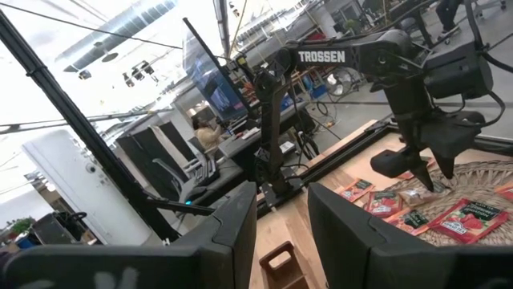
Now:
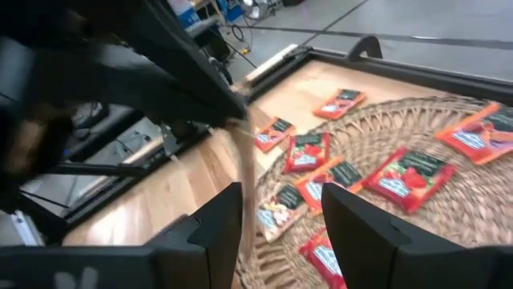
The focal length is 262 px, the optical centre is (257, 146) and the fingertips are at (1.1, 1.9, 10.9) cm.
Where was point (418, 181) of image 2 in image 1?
[475, 223]
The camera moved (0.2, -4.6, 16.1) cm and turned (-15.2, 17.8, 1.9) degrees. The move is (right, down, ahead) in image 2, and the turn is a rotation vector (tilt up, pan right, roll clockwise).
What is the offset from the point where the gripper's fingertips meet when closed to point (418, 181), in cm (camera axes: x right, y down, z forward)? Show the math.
In image 1: (475, 223)
Lens distortion: small
With the camera's turn undone = (475, 223) rotated by (15.2, -17.8, -1.9) degrees = (359, 140)
Shift in x = 359 − 418 = -59 px
Pixels from centre = 359 − 257 = 102 px
Depth = (focal length × move right − pixels from centre × move ahead) ÷ shift = (262 × 0.2 − 102 × 16.1) ÷ (-59) = (52.4 − 1642.2) ÷ (-59) = -1589.8 ÷ (-59) = 26.9 cm
Right of the camera ≈ 16.7 cm
Down from the camera ≈ 3.6 cm
From the fingertips = (right, down, depth) − fingertips = (16.7, 3.6, 26.9) − (1.1, 1.9, 10.9) = (15.6, 1.7, 16.0) cm
Is that point where the fingertips would close? no
